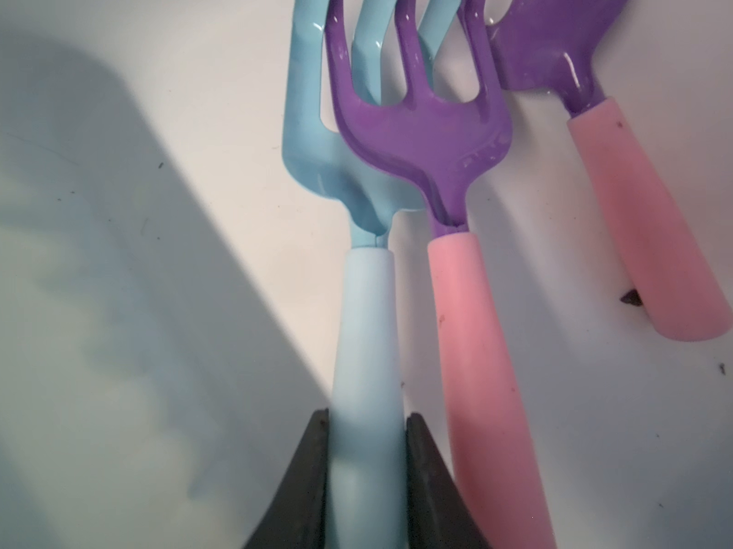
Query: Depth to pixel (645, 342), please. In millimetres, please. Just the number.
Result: 151
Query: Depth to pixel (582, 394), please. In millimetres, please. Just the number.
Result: 147
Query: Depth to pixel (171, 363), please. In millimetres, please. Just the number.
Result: 132
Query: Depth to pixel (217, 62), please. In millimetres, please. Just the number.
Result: 139
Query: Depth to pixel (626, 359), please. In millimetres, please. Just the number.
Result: 150
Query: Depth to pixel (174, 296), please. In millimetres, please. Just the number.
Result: 133
